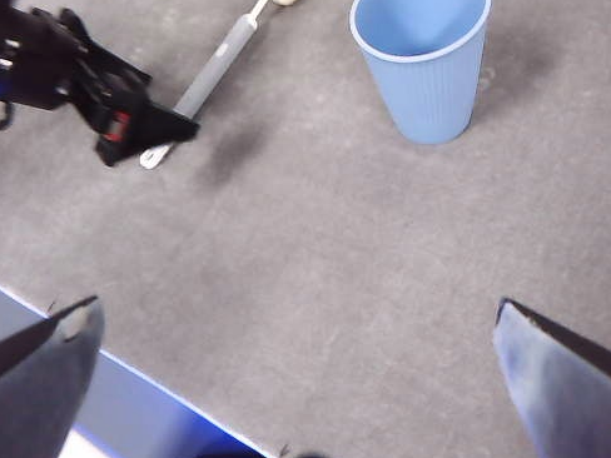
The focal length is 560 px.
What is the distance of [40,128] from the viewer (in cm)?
53.5

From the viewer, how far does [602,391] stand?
9.6 cm

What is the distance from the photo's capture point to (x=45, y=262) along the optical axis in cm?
46.3

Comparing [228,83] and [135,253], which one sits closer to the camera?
[135,253]

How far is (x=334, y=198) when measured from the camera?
411mm

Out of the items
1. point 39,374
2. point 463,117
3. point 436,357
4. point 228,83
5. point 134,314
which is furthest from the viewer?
point 228,83

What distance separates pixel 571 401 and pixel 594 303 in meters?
0.255

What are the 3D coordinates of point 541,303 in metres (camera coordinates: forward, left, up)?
(0.339, -0.140, -0.044)

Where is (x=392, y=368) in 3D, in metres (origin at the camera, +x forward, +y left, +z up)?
(0.347, -0.053, -0.085)

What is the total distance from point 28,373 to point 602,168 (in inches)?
14.28

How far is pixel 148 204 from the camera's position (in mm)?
458

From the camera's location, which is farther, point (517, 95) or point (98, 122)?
point (517, 95)

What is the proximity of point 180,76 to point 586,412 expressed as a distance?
47.4 cm

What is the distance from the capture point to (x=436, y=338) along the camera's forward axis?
1.140 ft

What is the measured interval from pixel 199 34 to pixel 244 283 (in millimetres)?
264

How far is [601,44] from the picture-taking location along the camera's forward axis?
1.321ft

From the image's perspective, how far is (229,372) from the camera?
37.6 cm

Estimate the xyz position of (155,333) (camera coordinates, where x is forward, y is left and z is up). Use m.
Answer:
(0.405, 0.106, -0.074)

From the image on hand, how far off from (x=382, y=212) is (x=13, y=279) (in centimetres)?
30.5

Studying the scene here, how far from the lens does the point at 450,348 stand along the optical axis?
343 millimetres

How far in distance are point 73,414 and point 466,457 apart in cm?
25.6

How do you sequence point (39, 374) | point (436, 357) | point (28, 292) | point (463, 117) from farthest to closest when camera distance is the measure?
point (28, 292) → point (463, 117) → point (436, 357) → point (39, 374)

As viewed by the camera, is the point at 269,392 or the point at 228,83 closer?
the point at 269,392
